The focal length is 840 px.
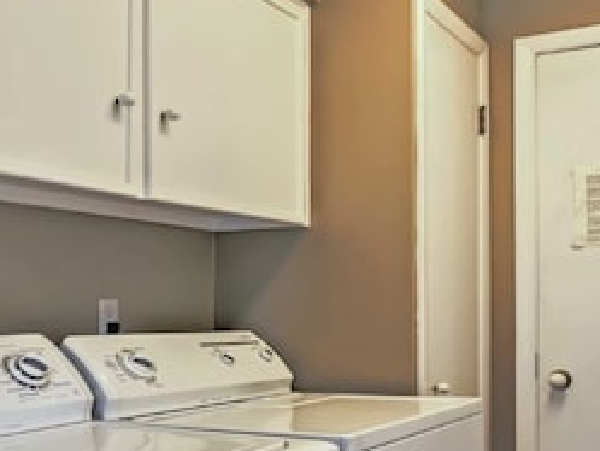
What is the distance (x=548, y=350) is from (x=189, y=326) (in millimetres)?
1211

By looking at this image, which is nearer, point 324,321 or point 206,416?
point 206,416

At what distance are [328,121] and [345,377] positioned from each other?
2.37 ft

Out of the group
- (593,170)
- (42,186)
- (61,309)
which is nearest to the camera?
(42,186)

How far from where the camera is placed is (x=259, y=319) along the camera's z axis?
2.43 metres

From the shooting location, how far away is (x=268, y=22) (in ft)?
7.44

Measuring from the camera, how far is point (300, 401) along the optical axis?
6.75 feet

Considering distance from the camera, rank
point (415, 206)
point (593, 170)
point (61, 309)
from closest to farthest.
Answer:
point (61, 309), point (415, 206), point (593, 170)

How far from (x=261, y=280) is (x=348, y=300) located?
0.27 meters

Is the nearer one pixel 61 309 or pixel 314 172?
pixel 61 309

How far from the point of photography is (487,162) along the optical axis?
2.87 metres

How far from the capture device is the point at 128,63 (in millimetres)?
1752

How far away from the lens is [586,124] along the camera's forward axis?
110 inches

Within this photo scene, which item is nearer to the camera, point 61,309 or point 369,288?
point 61,309

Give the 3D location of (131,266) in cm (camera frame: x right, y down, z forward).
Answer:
(-43, 11, 212)

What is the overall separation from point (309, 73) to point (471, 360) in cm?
102

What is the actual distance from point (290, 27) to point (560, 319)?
1280 mm

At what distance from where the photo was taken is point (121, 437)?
4.71 ft

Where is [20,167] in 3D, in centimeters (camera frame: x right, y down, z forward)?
(-49, -10, 147)

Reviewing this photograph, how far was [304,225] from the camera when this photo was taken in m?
2.38

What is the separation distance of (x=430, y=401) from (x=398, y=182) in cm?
62

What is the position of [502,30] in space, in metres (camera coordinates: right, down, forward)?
(0.68, -0.65, 2.92)

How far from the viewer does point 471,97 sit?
2.79 metres
